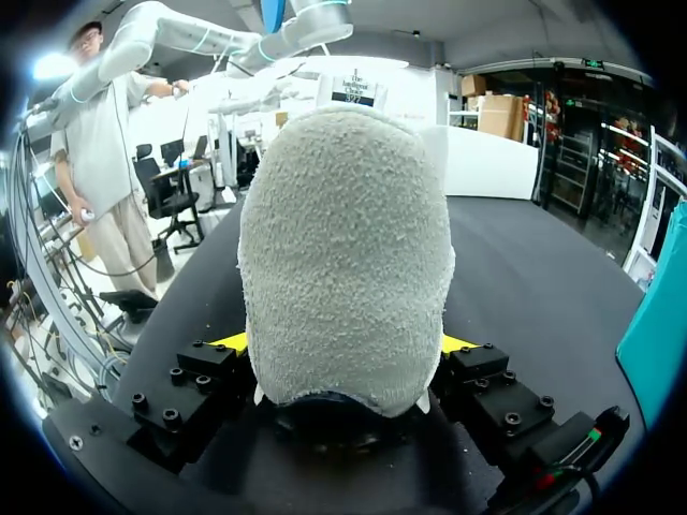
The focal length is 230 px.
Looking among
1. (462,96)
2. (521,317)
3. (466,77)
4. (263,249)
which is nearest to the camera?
(263,249)

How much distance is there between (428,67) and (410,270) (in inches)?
216.02

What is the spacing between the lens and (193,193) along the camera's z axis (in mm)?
1929

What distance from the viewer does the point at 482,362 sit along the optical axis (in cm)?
6.5

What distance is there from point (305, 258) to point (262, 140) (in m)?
4.605

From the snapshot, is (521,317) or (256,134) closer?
(521,317)

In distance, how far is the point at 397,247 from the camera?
58 mm

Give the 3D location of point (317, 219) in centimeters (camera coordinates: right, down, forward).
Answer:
(-0.7, -0.9, 5.7)

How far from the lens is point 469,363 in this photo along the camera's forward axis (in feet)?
0.215

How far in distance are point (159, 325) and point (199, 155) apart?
222.7 centimetres

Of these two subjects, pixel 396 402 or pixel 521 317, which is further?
pixel 521 317

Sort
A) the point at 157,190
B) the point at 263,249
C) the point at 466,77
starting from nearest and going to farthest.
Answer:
the point at 263,249 → the point at 157,190 → the point at 466,77

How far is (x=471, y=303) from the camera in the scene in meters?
0.161

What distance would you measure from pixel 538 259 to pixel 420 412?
0.871 feet

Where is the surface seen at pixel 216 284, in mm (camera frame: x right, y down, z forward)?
(-120, 29, 186)

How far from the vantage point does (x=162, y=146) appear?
3.090 metres

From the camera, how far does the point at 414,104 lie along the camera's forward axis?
3.830 meters

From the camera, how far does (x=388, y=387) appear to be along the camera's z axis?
0.061m

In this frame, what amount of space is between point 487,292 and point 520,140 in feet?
11.353

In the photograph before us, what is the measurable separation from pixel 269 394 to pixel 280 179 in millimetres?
69

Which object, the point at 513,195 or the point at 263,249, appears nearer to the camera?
the point at 263,249

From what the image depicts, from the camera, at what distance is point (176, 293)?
0.172 meters

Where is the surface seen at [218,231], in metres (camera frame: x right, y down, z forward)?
(-0.180, -0.032, 0.288)
